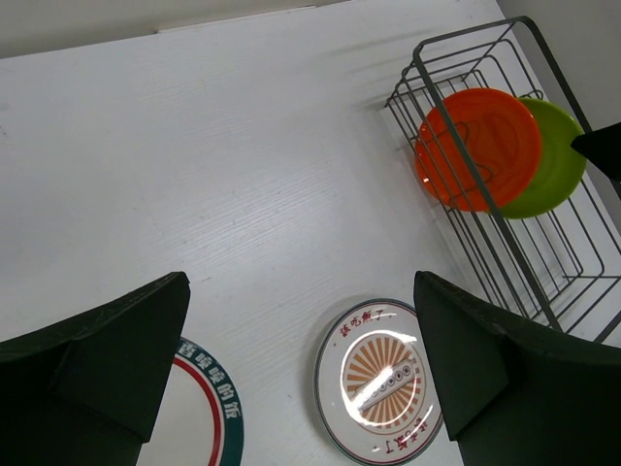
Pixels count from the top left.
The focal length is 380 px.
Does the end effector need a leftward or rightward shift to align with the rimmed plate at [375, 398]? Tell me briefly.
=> Right, no doubt.
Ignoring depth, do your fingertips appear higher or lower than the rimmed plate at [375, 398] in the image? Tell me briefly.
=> In the image, the fingertips appear higher than the rimmed plate at [375, 398].
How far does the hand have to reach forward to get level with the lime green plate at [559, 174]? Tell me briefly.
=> Roughly 25.8 cm ahead of the tips.
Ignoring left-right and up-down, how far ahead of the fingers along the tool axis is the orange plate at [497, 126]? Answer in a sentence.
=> It's 30.0 cm.
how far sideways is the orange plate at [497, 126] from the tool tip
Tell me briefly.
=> 22.4 cm right or so.
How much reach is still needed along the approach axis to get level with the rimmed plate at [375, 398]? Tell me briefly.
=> The rimmed plate at [375, 398]: 4.6 cm.
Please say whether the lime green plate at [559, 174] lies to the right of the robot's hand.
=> Yes
